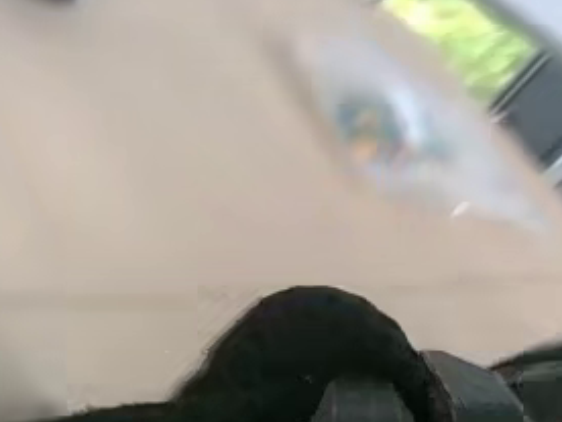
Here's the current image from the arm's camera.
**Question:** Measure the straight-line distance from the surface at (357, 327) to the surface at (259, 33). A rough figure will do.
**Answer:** about 0.43 m

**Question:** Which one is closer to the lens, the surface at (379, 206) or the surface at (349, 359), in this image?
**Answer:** the surface at (349, 359)

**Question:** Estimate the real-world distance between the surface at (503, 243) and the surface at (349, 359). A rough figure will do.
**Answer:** about 0.44 m

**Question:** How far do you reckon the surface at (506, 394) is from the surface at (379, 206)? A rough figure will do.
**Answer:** about 0.36 m

